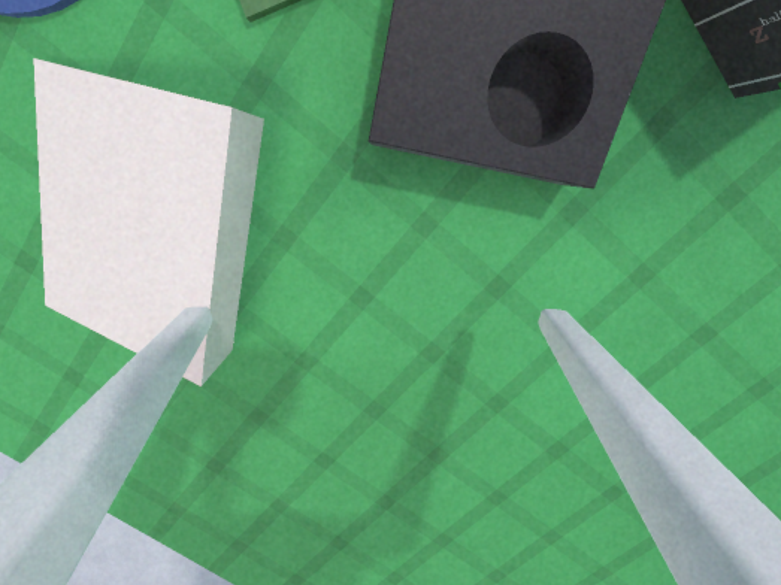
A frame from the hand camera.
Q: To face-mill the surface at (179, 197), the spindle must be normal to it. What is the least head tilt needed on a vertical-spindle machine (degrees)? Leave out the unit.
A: 19
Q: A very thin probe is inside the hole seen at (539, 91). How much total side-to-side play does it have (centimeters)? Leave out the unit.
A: 3.1
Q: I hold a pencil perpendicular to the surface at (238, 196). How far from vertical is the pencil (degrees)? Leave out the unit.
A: 90
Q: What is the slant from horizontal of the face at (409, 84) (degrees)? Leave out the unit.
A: 0
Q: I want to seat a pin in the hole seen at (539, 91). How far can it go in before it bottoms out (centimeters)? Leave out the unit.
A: 2.0
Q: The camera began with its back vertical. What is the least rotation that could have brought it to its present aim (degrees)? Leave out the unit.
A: 71
